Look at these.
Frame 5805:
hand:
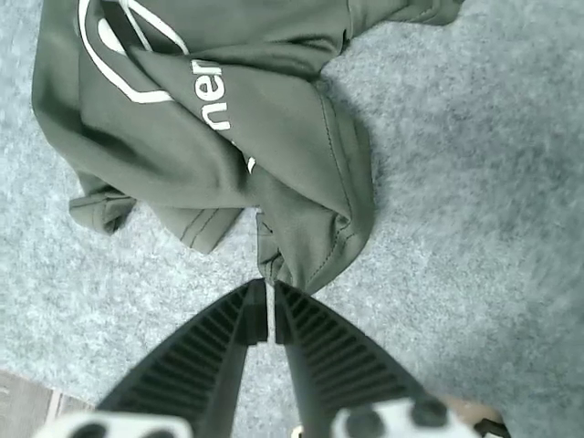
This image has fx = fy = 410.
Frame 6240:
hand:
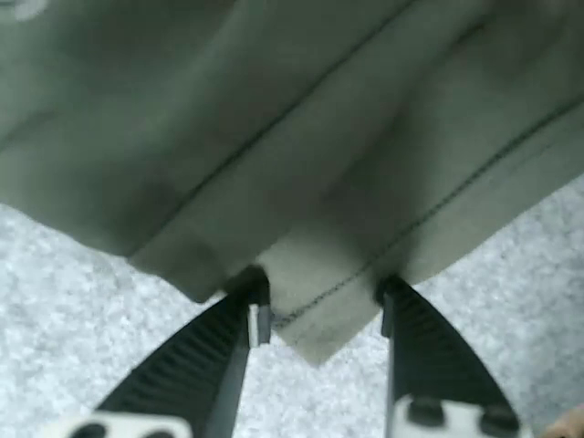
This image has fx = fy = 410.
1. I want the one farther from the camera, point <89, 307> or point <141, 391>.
Point <89, 307>.
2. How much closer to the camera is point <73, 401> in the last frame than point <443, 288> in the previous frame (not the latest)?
0.055 meters.
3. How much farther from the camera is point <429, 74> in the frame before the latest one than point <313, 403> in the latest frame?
0.028 meters.
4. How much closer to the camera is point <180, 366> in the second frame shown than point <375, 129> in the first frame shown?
0.101 meters.
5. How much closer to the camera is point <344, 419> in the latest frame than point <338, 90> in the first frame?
0.026 meters.
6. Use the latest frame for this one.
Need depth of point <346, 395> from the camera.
Approximately 0.159 meters.
